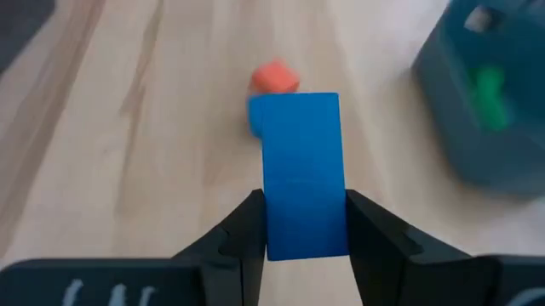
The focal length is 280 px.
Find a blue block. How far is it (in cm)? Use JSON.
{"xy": [294, 120], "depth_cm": 10.2}
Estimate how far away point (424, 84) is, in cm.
29.5
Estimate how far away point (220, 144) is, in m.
0.203
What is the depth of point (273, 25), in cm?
29.5
